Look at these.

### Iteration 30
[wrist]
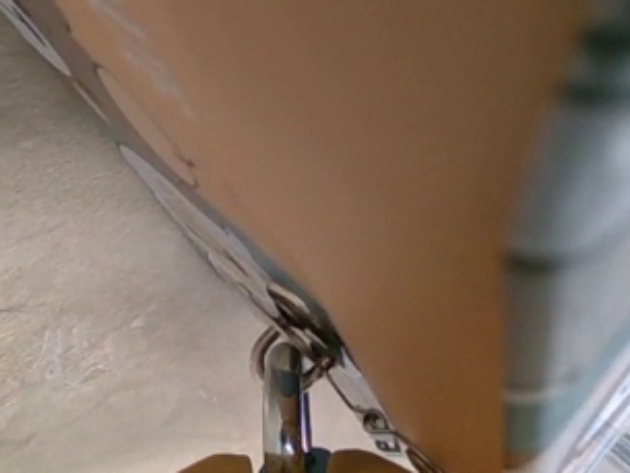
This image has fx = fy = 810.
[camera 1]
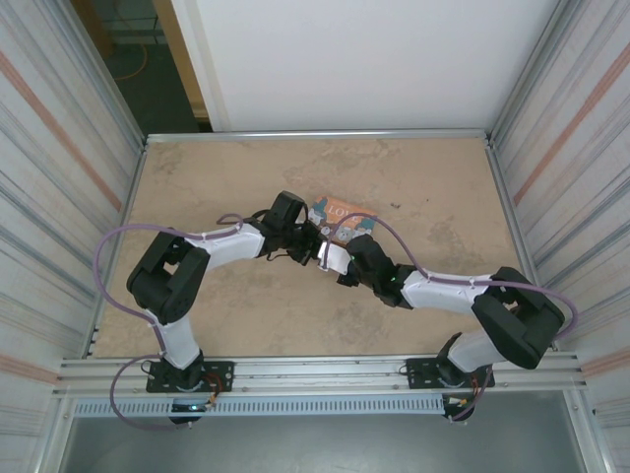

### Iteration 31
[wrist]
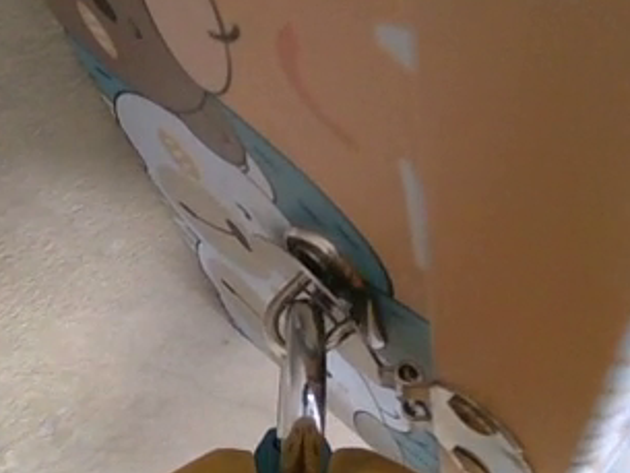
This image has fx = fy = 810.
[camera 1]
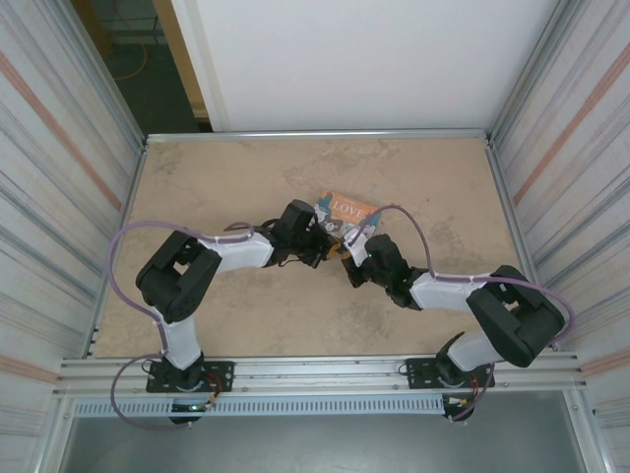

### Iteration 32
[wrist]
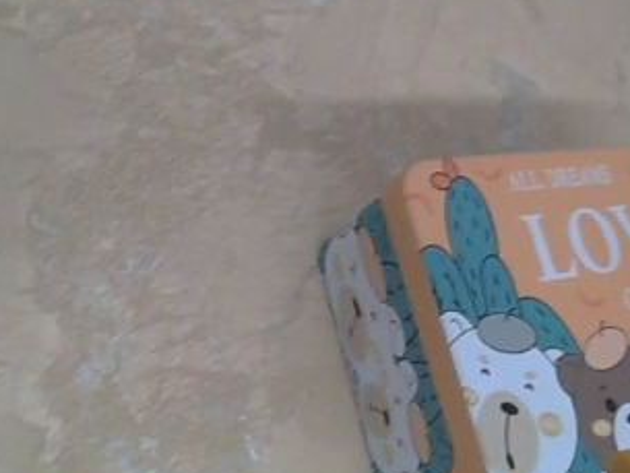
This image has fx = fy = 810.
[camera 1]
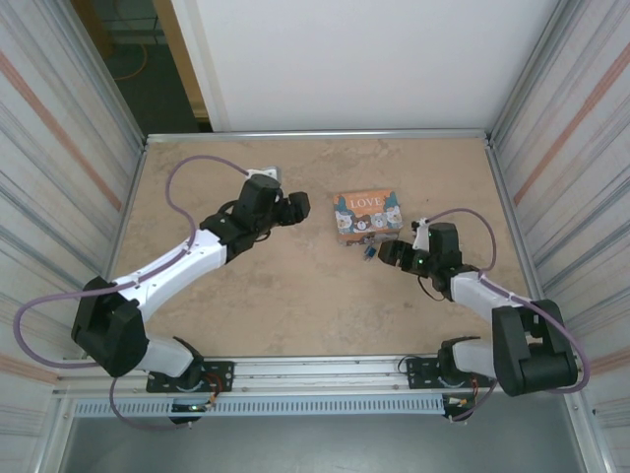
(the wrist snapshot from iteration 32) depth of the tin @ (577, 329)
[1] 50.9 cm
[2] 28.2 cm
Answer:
[2]
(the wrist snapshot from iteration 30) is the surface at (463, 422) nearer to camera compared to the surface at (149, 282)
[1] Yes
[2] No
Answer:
[1]
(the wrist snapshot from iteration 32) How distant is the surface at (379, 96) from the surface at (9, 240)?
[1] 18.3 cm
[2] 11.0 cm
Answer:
[1]
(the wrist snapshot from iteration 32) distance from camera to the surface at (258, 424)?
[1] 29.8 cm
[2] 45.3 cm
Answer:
[1]
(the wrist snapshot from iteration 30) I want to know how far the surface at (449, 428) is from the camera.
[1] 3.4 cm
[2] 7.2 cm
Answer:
[2]
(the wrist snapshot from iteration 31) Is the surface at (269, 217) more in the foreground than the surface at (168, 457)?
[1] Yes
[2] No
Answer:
[1]
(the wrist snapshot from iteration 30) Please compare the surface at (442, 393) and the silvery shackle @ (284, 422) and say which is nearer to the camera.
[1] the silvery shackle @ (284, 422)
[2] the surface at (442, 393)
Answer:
[2]
